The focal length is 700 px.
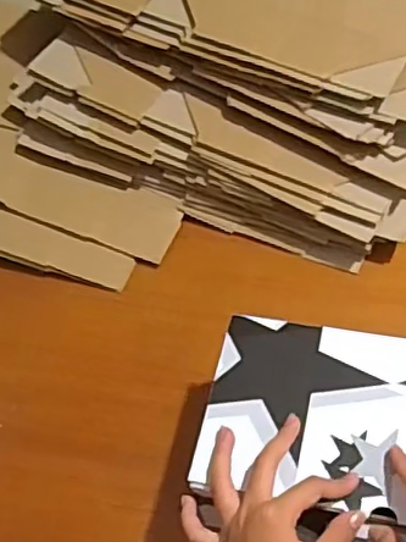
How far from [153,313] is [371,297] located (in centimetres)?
21.7

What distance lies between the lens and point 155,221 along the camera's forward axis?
75.2cm

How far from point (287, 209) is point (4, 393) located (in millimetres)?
324

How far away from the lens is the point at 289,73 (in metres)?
0.687

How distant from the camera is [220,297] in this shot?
27.63 inches

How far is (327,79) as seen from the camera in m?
0.675

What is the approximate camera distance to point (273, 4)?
0.732 meters

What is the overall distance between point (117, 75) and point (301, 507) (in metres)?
0.496

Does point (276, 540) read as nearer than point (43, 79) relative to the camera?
Yes

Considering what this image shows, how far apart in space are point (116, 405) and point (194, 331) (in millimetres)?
104

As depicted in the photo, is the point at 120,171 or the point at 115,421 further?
the point at 120,171

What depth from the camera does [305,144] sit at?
0.688 meters

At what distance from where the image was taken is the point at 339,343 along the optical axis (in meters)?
0.545

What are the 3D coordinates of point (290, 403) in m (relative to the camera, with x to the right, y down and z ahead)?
(0.066, 0.100, 0.519)

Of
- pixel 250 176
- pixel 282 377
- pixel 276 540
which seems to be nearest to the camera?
pixel 276 540

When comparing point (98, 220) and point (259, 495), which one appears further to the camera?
point (98, 220)

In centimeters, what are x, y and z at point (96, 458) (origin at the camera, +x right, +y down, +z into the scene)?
(-9.4, 16.7, 62.0)

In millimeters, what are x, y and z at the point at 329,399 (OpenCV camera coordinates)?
(96, 97, 519)

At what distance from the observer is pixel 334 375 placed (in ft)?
1.740

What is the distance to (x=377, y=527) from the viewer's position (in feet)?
1.515

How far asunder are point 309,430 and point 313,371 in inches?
1.91

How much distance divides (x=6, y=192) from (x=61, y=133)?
8.5 centimetres

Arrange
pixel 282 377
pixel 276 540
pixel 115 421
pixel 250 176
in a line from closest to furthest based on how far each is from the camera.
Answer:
pixel 276 540 → pixel 282 377 → pixel 115 421 → pixel 250 176
